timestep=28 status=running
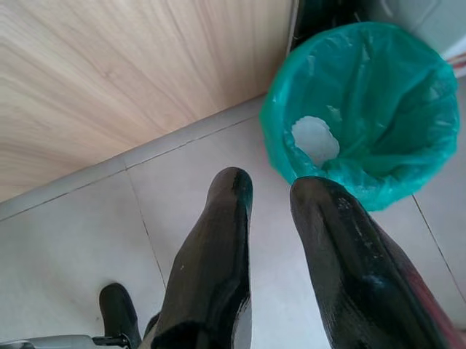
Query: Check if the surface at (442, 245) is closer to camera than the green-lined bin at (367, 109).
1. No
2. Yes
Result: 1.
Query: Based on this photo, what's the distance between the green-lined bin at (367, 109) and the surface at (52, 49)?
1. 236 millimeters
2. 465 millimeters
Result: 2.
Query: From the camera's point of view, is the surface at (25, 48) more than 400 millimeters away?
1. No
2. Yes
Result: 1.
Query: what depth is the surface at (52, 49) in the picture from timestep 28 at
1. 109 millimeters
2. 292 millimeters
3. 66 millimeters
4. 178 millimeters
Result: 2.
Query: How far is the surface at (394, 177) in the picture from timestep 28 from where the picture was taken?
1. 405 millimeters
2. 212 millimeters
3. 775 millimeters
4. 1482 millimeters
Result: 1.
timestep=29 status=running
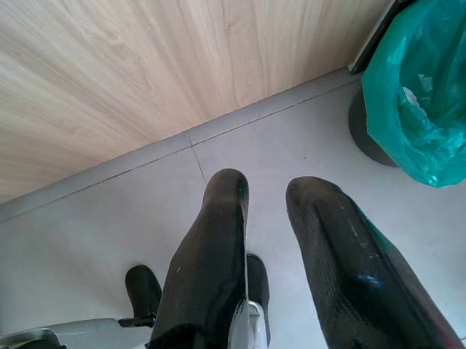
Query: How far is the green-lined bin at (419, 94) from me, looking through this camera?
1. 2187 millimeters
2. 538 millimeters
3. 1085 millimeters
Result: 2.
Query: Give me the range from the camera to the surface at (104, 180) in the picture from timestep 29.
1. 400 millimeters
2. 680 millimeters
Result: 2.
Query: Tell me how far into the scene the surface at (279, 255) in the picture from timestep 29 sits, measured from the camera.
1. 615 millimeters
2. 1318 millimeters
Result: 1.
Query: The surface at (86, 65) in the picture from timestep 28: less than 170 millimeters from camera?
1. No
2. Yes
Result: 1.
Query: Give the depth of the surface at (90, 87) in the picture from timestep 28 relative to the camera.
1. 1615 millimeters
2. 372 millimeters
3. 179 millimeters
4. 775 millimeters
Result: 2.
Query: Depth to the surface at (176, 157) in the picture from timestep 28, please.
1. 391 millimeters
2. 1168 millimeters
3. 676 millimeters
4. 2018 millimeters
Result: 3.
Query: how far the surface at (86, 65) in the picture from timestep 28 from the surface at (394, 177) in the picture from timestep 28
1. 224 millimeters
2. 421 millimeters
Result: 2.
